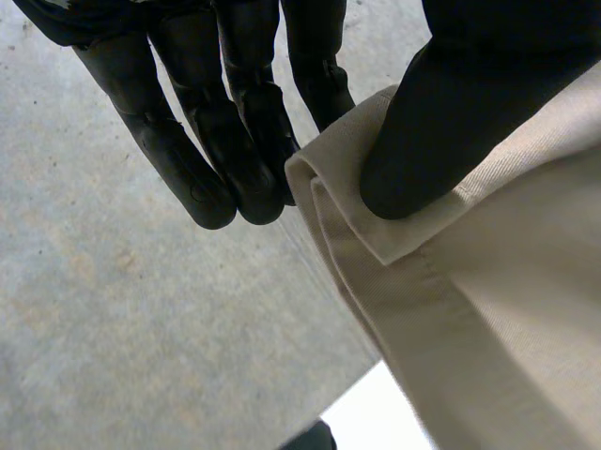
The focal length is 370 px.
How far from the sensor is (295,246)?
0.650 metres

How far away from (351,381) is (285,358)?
0.457ft

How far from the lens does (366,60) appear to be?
71.5cm

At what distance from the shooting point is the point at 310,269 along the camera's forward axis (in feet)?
2.159

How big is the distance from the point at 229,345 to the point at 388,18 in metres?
0.693

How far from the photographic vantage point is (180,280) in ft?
1.922

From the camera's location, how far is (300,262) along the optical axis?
25.69 inches

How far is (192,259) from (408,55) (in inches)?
22.98

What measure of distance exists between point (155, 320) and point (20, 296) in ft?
0.610

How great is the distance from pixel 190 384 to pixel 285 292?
0.694 ft

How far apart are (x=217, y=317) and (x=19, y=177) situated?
1.164 ft

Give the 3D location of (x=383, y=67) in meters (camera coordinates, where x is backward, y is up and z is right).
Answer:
(-0.727, 0.318, 0.163)

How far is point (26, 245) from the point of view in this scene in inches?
20.63

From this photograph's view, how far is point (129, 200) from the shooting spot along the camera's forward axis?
0.567m

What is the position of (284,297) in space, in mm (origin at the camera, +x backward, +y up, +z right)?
(-640, -121, -30)

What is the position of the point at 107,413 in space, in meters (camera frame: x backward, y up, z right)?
(-0.547, -0.279, -0.290)

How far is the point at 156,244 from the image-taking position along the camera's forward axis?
1.892ft

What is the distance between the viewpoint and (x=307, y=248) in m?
0.656
